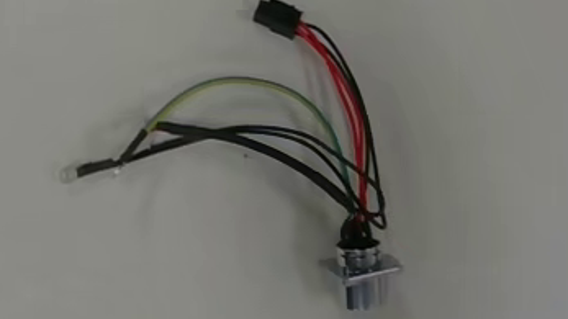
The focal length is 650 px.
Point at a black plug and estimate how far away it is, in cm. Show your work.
Position in the image: (277, 13)
Edge pixels: (255, 7), (297, 25)
Size in pixels = √((297 - 255)² + (25 - 7)²) = 46 px
Real size ≈ 2.5 cm
Depth = focal length · real size / size in pixels = 650 · 2.5 / 46 = 35.3 cm
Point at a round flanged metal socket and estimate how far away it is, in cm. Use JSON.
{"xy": [364, 269], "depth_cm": 30.0}
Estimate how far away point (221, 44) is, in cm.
34.5
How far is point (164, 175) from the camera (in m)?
0.319
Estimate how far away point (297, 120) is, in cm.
34.1
